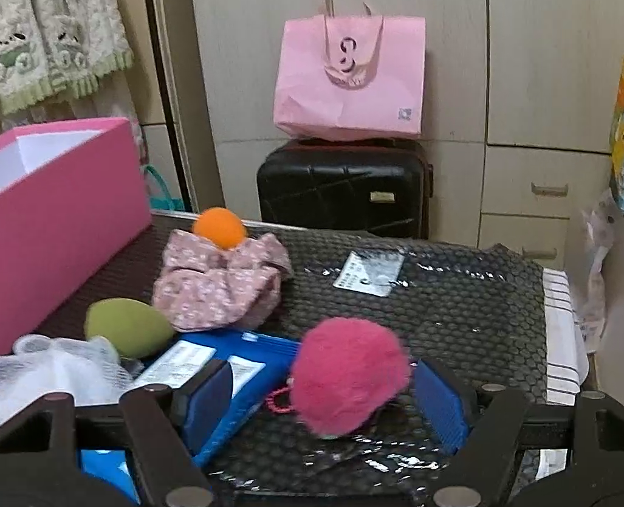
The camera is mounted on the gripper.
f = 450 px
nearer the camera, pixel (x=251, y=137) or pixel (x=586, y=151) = pixel (x=586, y=151)
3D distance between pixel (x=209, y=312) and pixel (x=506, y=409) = 21 cm
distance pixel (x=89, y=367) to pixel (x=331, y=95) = 81 cm
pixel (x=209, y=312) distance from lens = 26 cm
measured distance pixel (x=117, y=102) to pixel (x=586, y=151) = 131 cm
